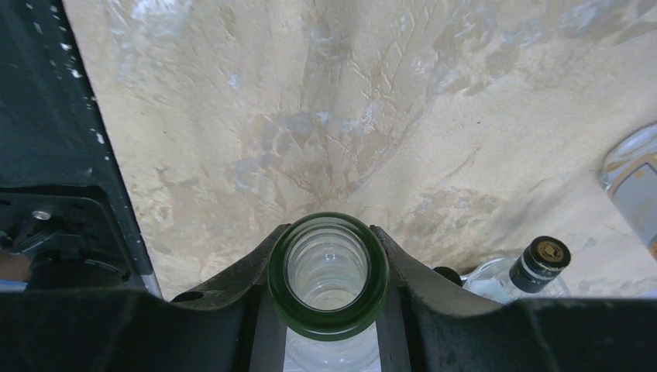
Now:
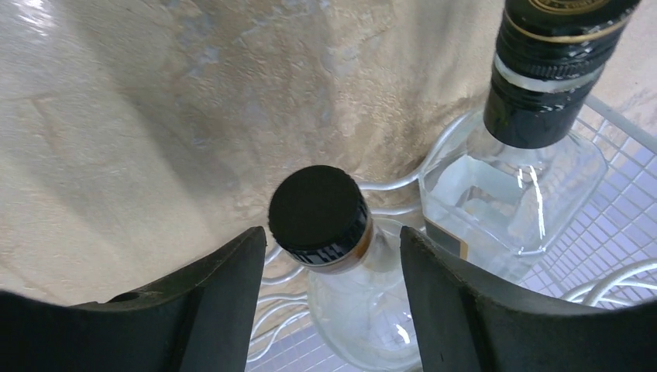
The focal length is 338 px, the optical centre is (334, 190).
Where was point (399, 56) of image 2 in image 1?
[483, 228]
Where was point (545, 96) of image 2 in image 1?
[534, 277]
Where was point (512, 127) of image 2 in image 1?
[519, 281]
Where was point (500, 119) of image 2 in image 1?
[515, 275]
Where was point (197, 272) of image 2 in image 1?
on the gripper
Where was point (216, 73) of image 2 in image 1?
[419, 215]
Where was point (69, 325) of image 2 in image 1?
on the gripper
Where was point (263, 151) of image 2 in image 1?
[409, 241]
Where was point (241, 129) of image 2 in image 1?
[409, 232]
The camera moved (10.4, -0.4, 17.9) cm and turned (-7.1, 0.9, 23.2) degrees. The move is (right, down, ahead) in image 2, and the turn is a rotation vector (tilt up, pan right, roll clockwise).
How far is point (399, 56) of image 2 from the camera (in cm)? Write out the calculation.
In image 1: (483, 228)
Lens distortion: small
With the camera's turn undone = (483, 228) rotated by (7.1, -0.9, -23.2) degrees = (472, 127)
Disparity in x = 472 - 399 = 73 px
Pixels from centre = 472 - 334 = 138 px
Depth = (focal length · move right - pixels from centre · move ahead) / disparity = (338 · 10.4 - 138 · 17.9) / 73 = (3515.2 - 2470.2) / 73 = 1045 / 73 = 14.3 cm
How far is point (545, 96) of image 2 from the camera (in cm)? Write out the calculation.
In image 1: (534, 277)
Lens distortion: small
With the camera's turn undone = (534, 277) rotated by (7.1, -0.9, -23.2) degrees = (535, 152)
Disparity in y = 152 - 96 = 56 px
Pixels from centre = 152 - 190 = -38 px
Depth = (focal length · move down - pixels from centre · move ahead) / disparity = (338 · (-0.4) - (-38) · 17.9) / 56 = (-135.2 - (-680.2)) / 56 = 545 / 56 = 9.7 cm
